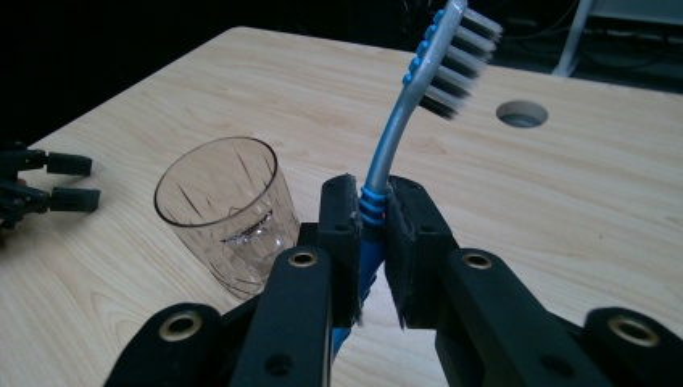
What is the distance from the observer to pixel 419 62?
93mm

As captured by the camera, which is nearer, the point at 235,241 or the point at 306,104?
the point at 235,241

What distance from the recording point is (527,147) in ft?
1.081

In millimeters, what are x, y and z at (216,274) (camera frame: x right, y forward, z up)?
(-83, 233, -54)

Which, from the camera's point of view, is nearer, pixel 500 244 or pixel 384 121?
pixel 500 244

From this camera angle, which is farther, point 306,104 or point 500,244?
point 306,104

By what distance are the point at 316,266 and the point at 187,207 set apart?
0.192 metres

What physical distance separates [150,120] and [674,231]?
1.846 ft

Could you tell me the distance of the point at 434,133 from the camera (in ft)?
1.195

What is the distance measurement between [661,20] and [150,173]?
1683mm

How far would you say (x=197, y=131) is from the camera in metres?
0.438

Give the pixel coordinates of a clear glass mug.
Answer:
(226, 212)

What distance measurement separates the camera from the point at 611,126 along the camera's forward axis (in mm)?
331

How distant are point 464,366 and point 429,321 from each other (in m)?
0.017

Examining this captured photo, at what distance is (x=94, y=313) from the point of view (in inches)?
10.96

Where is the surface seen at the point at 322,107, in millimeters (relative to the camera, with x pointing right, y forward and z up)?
(-21, 430, 107)

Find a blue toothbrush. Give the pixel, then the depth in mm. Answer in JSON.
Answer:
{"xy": [419, 97], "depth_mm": 94}

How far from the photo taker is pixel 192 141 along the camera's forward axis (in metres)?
0.425

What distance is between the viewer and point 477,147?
0.340 metres
